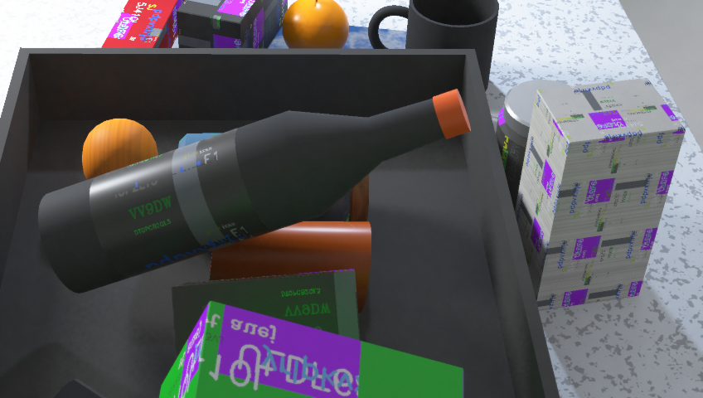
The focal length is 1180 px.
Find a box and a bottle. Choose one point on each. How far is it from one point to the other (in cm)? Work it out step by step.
Box: at (594, 189), depth ≈ 84.3 cm
Bottle: at (227, 189), depth ≈ 78.9 cm
Gap in the image plane ≈ 25.6 cm
Depth gap = 84.3 − 78.9 = 5.4 cm
Total distance = √(gap in the image plane² + depth gap²) = √(25.6² + 5.4²) = 26.2 cm
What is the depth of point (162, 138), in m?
1.06
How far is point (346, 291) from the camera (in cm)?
76.7
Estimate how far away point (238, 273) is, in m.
0.86
